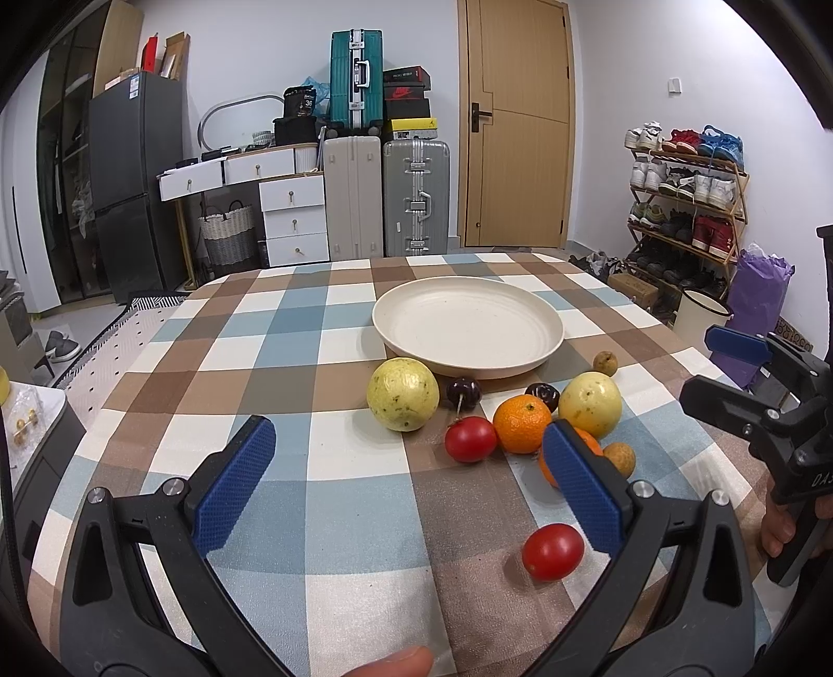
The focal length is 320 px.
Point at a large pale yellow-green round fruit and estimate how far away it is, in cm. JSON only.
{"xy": [403, 391], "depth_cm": 19.7}
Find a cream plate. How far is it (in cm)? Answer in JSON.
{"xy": [478, 327], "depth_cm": 34.2}
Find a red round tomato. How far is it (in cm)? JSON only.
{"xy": [469, 438], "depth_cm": 18.4}
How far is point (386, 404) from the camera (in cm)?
19.7
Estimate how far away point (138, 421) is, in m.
0.203
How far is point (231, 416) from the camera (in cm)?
22.4
